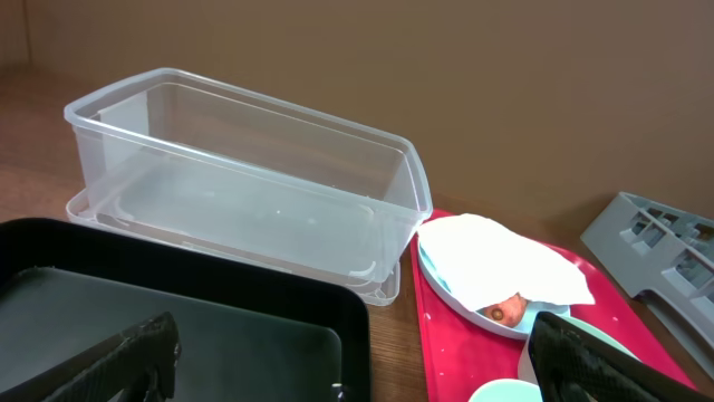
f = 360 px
### How distant is the point at (276,32) from the point at (433,101)? In centimetres, please. Leave out the unit.
26.2

### How distant is the point at (685,278) from the point at (119,221)? In centimetres, please. Leave out the unit.
65.8

### How distant is the point at (384,143) from the point at (143,184)? In centimetres, please. Leave out the unit.
27.3

### Let me know the depth of the point at (119,221). In centimetres, please. Leave out the unit.
33.4

### Report the depth value at the point at (276,32). In centimetres, please. Leave out the unit.
54.1

### The point at (433,101) is how far from the camera? In centimetres, please. Leave out the unit.
57.2

